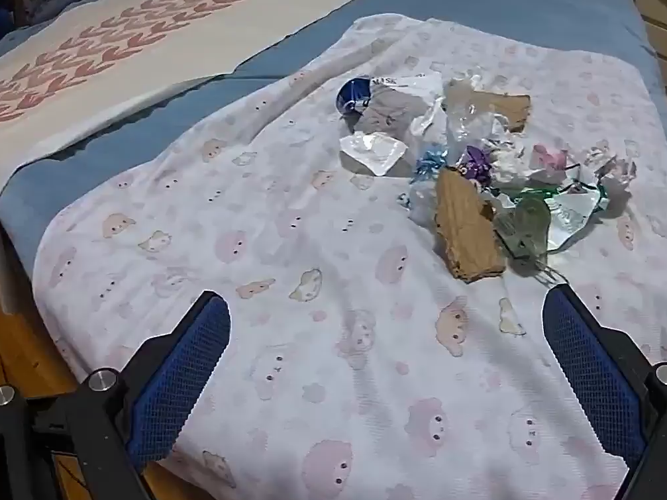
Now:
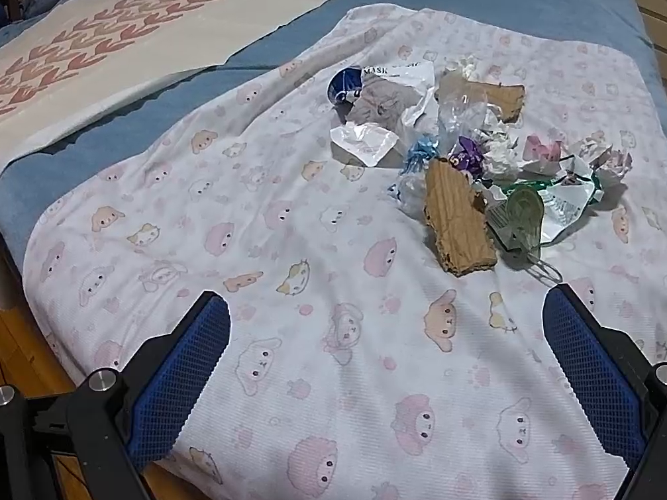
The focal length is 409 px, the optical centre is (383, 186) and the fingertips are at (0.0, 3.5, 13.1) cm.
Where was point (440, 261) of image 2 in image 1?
[450, 268]
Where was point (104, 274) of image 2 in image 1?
[116, 280]
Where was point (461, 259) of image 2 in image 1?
[471, 266]
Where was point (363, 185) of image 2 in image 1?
[373, 193]
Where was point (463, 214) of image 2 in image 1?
[473, 222]
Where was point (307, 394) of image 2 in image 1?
[322, 398]
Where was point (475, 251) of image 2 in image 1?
[484, 259]
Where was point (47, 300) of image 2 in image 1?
[58, 304]
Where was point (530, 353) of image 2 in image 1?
[539, 357]
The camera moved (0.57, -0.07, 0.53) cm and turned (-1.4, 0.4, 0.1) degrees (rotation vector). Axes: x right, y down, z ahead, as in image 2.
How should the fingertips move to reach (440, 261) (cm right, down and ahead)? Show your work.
In image 1: (450, 268)
Lens distortion: small
With the camera's turn undone = (450, 268) rotated by (1.4, -0.4, -0.1) degrees = (447, 257)
Disparity in x = 447 - 440 = 7 px, too small to triangulate
Depth: about 26.2 cm
Right of the camera = (x - centre x) * depth / focal length = (440 - 383) * 26.2 / 409 = 3.7 cm
Down from the camera = (y - centre y) * depth / focal length = (261 - 186) * 26.2 / 409 = 4.8 cm
From the fingertips = (right, down, depth) - fingertips = (3.7, 4.8, 26.2) - (0.0, 3.5, 13.1) = (3.7, 1.3, 13.1) cm
Between the fingers? no
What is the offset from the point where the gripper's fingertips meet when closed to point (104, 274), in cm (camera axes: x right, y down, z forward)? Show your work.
In image 1: (116, 280)
Lens distortion: too large to triangulate
Depth: about 23.5 cm
Right of the camera: about -19.8 cm
Down from the camera: about 6.3 cm
From the fingertips = (right, down, depth) - fingertips = (-19.8, 6.3, 23.5) - (0.0, 3.5, 13.1) = (-19.8, 2.8, 10.4) cm
Between the fingers? no
